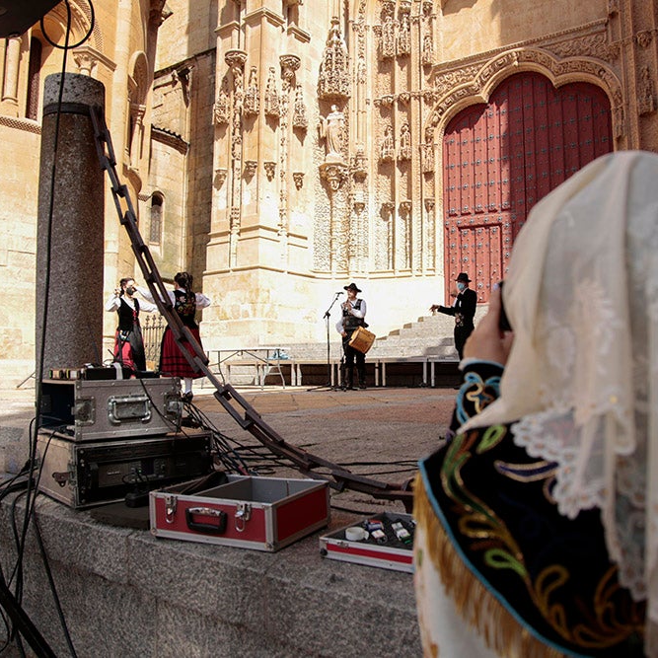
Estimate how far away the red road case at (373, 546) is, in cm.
189.4
